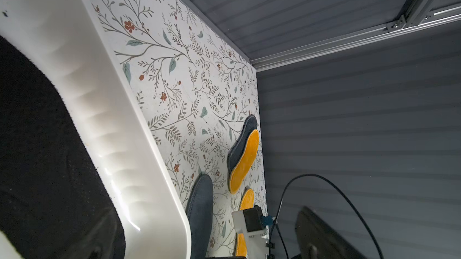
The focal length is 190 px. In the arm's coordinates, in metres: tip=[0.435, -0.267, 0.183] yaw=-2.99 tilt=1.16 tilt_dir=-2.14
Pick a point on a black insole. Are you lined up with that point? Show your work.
Black insole: at (15, 157)
Going straight down, the gripper lands at: (82, 199)
Error right in the picture ≈ -0.049 m
Error up in the picture ≈ 0.031 m
Picture right, in the arm's axes = (cos(yaw), sin(yaw)) = (cos(-2.99), sin(-2.99)) = (-0.989, -0.151)
Picture up, in the arm's axes = (-sin(yaw), cos(yaw)) = (0.151, -0.989)
Move = error right · picture right + error up · picture up = -0.049 · (-0.989, -0.151) + 0.031 · (0.151, -0.989) = (0.053, -0.023) m
New position = tip + move = (0.435, -0.267) + (0.053, -0.023) = (0.488, -0.290) m
Distance to move = √(0.053² + (-0.023)²) = 0.058 m
Lined up (within 0.02 m)? 0.058 ≥ 0.02, so no
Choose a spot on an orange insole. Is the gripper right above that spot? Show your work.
Orange insole: at (240, 170)
Going straight down, the gripper lands at: (82, 199)
Error right in the picture ≈ 0.395 m
Error up in the picture ≈ 0.025 m
Picture right, in the arm's axes = (cos(yaw), sin(yaw)) = (cos(-2.99), sin(-2.99)) = (-0.989, -0.151)
Picture up, in the arm's axes = (-sin(yaw), cos(yaw)) = (0.151, -0.989)
Move = error right · picture right + error up · picture up = 0.395 · (-0.989, -0.151) + 0.025 · (0.151, -0.989) = (-0.387, -0.084) m
New position = tip + move = (0.435, -0.267) + (-0.387, -0.084) = (0.048, -0.351) m
Distance to move = √((-0.387)² + (-0.084)²) = 0.396 m
Lined up (within 0.02 m)? 0.396 ≥ 0.02, so no
